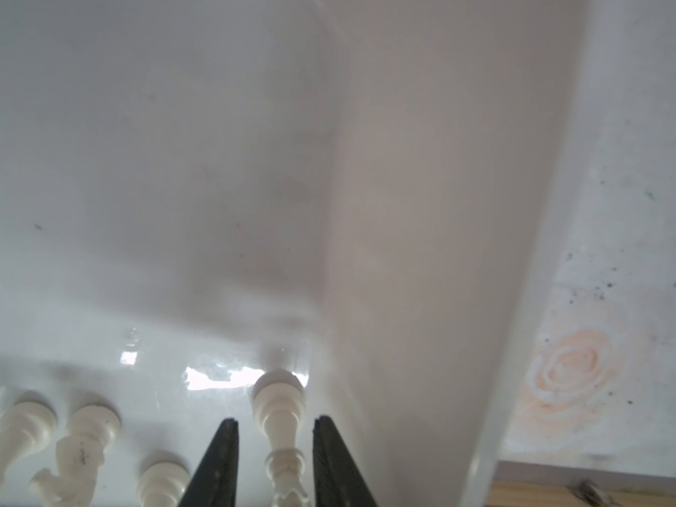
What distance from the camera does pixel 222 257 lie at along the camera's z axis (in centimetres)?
10.3

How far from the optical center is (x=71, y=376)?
10.0 cm

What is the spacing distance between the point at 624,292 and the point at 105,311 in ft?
0.638

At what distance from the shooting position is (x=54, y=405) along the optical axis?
10.1cm

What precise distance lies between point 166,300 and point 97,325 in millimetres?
25

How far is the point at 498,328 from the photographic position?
5.6cm

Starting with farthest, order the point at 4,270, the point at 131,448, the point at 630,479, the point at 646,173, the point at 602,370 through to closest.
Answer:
the point at 630,479, the point at 602,370, the point at 646,173, the point at 131,448, the point at 4,270

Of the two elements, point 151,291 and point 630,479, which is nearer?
point 151,291

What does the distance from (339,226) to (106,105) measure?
0.076 metres

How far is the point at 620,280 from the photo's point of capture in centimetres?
14.9

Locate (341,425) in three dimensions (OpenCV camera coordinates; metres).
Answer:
(0.000, 0.054, 0.113)

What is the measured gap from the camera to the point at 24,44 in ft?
0.236

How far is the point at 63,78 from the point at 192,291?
0.221 ft

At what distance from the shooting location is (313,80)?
3.73 inches

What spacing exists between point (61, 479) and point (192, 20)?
13.1 cm

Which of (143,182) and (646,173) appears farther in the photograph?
(646,173)

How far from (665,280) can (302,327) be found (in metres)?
0.145

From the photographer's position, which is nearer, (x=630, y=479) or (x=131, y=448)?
(x=131, y=448)

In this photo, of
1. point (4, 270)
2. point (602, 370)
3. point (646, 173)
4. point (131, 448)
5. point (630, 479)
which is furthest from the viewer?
point (630, 479)

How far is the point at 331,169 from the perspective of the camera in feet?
0.338

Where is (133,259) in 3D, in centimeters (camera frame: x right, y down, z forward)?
(-6.6, 0.2, 9.5)

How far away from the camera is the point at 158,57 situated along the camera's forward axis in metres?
0.082

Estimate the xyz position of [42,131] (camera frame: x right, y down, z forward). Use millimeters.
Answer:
(-83, -32, 79)
